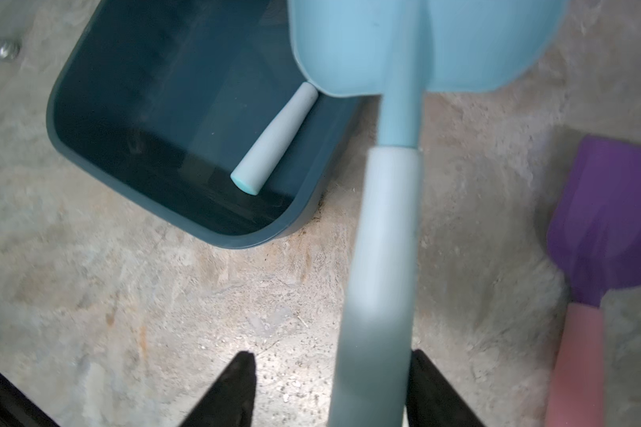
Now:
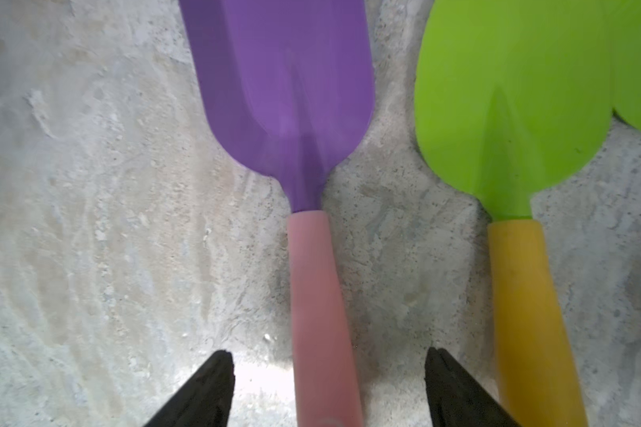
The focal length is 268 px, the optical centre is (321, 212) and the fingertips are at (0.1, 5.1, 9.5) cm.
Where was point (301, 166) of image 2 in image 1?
[591, 278]
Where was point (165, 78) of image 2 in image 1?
[506, 180]
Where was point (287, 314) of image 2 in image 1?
[534, 361]
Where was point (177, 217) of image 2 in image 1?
[480, 261]
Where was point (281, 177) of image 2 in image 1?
[570, 275]
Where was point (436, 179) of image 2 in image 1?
out of view
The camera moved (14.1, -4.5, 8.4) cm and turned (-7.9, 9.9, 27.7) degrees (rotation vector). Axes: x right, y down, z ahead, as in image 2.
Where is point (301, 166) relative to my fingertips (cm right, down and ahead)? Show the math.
Match in image 1: (591, 278)
Lens distortion: small
Corrected for the turn = (591, 278) rotated by (7.9, -9.9, -27.7) degrees = (505, 130)
Disparity in x = 505 - 301 = 204 px
Pixels from centre = 505 - 321 = 184 px
Depth = (focal length · move right - pixels from centre · move ahead) / disparity = (268 · 14.1 - 184 · 8.4) / 204 = (3778.8 - 1545.6) / 204 = 2233.2 / 204 = 10.9 cm
Right of the camera ≈ -0.8 cm
Down from the camera ≈ -1.7 cm
From the fingertips = (right, down, depth) - fingertips = (-0.8, -1.7, 10.9) - (0.1, 5.1, 9.5) = (-0.9, -6.8, 1.4) cm
Between the fingers? no
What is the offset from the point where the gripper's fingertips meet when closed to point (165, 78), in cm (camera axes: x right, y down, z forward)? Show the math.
Match in image 1: (506, 180)
Lens distortion: small
Corrected for the turn = (506, 180) rotated by (7.9, -9.9, -27.7) degrees = (411, 78)
Disparity in x = 411 - 165 = 246 px
Pixels from centre = 411 - 321 = 90 px
Depth = (focal length · move right - pixels from centre · move ahead) / disparity = (268 · 14.1 - 90 · 8.4) / 246 = (3778.8 - 756) / 246 = 3022.8 / 246 = 12.3 cm
Right of the camera ≈ -7.2 cm
Down from the camera ≈ -5.7 cm
From the fingertips = (right, down, depth) - fingertips = (-7.2, -5.7, 12.3) - (0.1, 5.1, 9.5) = (-7.3, -10.8, 2.8) cm
Between the fingers? no
